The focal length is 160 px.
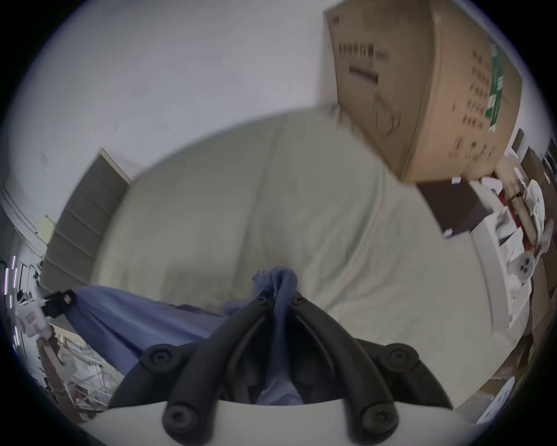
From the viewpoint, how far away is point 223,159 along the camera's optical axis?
0.58 m

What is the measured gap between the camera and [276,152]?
518mm

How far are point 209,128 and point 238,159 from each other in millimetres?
425

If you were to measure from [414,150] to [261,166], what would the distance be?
426mm

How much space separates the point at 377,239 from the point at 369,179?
0.560 feet

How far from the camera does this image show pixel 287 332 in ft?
0.27

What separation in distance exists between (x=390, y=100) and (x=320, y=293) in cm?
47.9

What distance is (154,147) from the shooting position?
2.555 feet

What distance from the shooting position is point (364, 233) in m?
0.31

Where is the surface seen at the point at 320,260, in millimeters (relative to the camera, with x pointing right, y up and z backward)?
(81, -70, -303)

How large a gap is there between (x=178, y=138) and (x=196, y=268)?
2.705 feet

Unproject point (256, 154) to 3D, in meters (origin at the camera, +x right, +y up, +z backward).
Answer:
(-0.078, 0.238, -0.540)

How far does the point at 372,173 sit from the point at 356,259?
0.802 feet

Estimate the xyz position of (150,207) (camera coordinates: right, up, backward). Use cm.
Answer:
(-55.7, 6.8, -57.6)

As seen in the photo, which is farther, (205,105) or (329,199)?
(205,105)

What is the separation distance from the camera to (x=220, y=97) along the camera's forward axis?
0.62 meters

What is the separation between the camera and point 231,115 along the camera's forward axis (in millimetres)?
710

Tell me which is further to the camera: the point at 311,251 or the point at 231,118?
the point at 231,118

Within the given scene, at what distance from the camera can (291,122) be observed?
62.3cm

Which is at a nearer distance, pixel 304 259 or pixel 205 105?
pixel 304 259

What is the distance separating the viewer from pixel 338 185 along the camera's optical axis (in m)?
0.39
